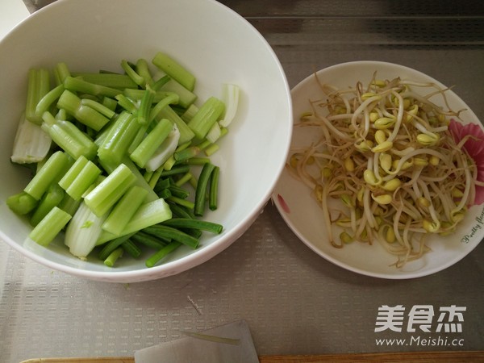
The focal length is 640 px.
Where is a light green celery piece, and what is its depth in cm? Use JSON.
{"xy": [142, 219], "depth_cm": 41.5}
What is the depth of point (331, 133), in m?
0.50
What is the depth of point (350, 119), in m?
0.49
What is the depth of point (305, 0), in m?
0.58
